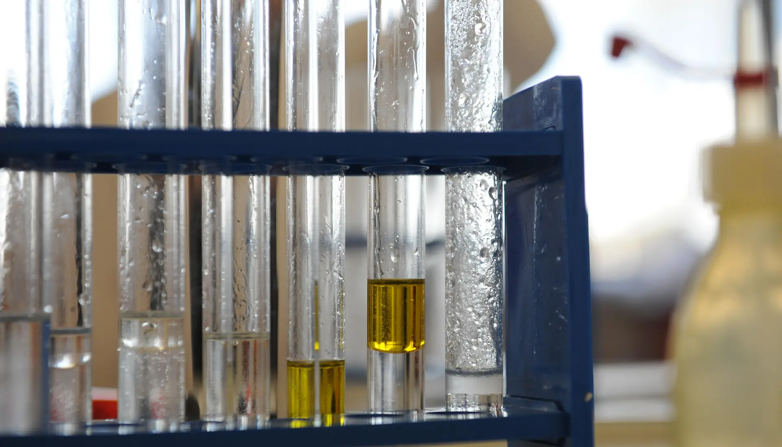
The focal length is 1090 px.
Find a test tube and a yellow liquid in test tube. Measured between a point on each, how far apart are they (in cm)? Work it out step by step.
Test tube: pixel (396, 288), depth ≈ 29.6 cm
Yellow liquid in test tube: pixel (396, 315), depth ≈ 29.5 cm
Offset in the image plane ≈ 0.7 cm
Depth offset = 29.6 - 29.5 = 0.1 cm
Total distance = sqrt(offset in the image plane^2 + depth offset^2) = sqrt(0.7^2 + 0.1^2) = 0.7 cm
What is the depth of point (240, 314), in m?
0.29
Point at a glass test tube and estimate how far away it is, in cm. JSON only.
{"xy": [317, 291], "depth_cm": 29.5}
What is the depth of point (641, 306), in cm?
38.6
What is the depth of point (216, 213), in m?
0.30
